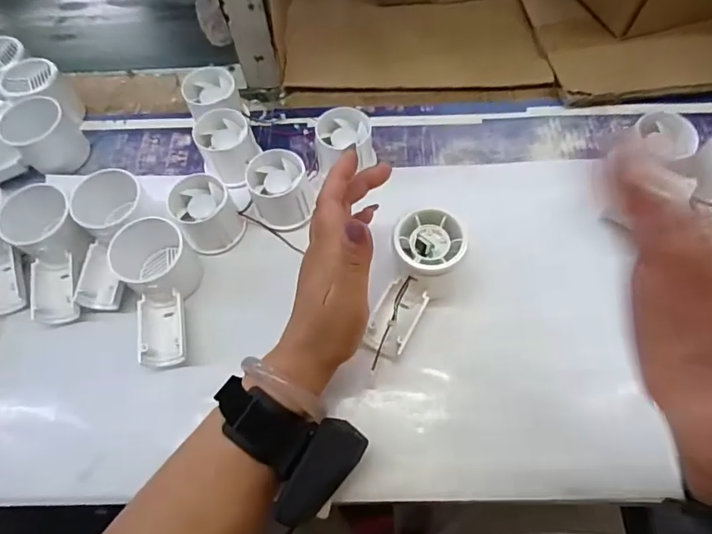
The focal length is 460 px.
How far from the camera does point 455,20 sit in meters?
0.545

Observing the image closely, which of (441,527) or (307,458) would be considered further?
(441,527)

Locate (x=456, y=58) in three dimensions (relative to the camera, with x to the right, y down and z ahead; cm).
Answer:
(11.4, -23.7, 52.7)

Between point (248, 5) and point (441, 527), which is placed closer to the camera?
point (248, 5)

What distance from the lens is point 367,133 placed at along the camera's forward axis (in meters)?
0.431

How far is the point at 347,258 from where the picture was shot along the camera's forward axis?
0.908 feet

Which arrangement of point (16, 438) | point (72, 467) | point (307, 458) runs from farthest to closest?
point (72, 467)
point (16, 438)
point (307, 458)

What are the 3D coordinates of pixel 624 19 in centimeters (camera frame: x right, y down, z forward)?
(28.1, -25.9, 48.6)

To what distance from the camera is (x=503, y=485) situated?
0.345 metres

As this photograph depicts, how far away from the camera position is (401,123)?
0.478m

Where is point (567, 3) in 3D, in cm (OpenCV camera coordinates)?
(25.5, -31.6, 55.9)

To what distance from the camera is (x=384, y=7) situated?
0.565 meters

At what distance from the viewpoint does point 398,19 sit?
1.819ft

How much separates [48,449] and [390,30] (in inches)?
22.16

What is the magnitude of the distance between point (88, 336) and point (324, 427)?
29.9 cm

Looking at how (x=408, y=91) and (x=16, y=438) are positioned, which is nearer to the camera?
(x=16, y=438)

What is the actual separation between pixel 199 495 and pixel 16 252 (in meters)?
0.276

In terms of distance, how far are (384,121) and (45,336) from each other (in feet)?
1.268

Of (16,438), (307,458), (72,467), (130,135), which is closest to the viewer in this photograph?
(307,458)

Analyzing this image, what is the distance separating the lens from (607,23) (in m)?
0.507

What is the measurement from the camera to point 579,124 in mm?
470

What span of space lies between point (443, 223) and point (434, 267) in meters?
0.040

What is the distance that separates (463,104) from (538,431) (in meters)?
0.330
